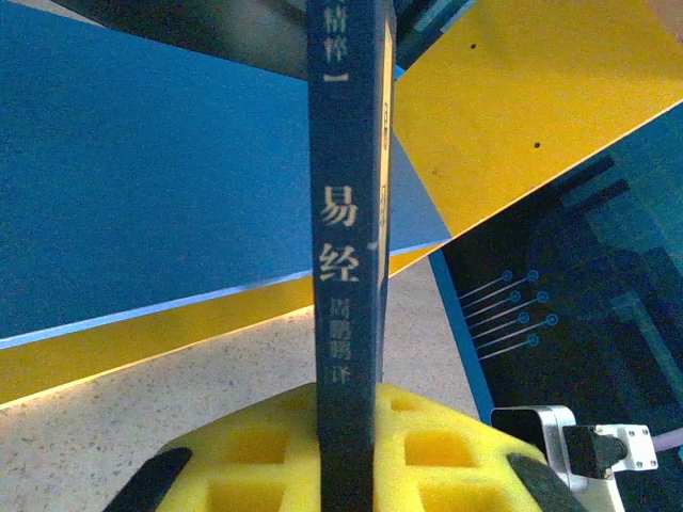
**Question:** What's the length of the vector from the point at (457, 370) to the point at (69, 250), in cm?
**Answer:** 54.9 centimeters.

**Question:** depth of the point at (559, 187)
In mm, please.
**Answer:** 641 millimeters.

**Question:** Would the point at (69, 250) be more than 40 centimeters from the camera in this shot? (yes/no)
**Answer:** No.

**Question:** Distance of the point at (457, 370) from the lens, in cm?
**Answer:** 61.9 centimeters.

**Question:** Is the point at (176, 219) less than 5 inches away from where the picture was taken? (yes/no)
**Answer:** No.

